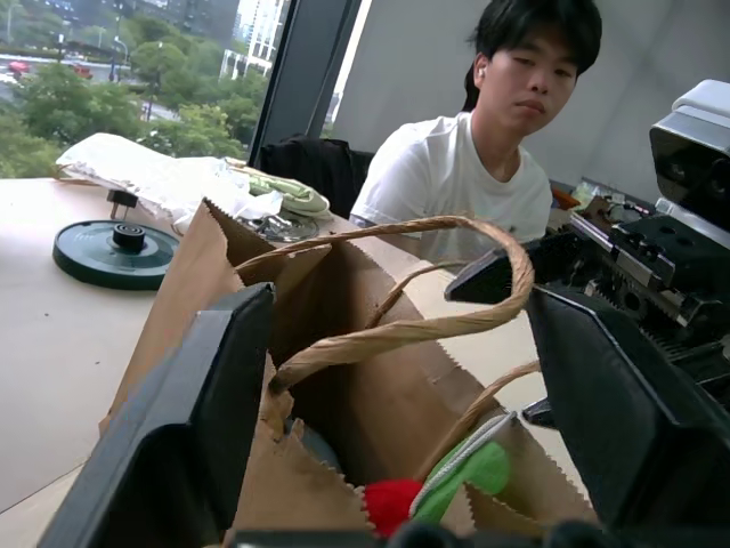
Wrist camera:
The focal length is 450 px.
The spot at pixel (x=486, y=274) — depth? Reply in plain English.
The distance between the lens and the spot at pixel (x=486, y=274) is 0.193 meters.

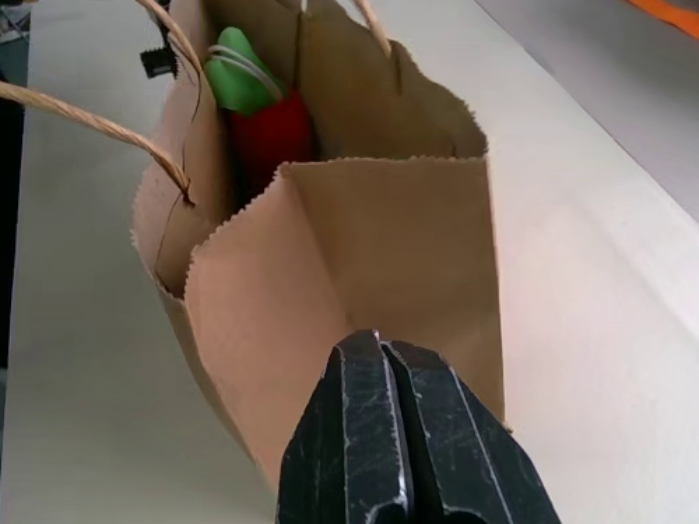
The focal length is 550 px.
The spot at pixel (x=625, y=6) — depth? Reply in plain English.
The distance between the lens and the spot at pixel (x=625, y=6) is 0.460 meters.

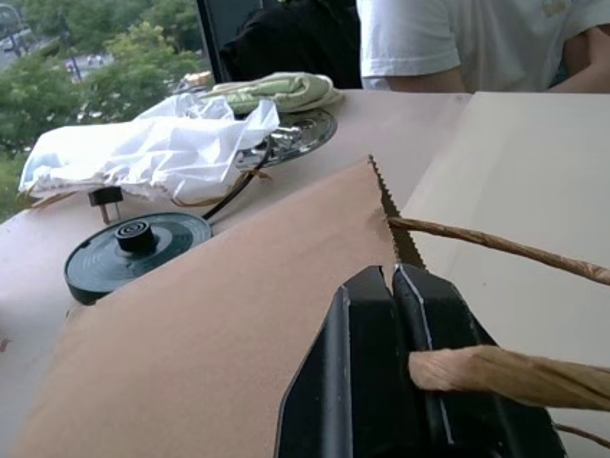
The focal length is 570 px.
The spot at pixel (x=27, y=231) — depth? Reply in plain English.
The distance between the lens and the spot at pixel (x=27, y=231) is 0.532 meters.

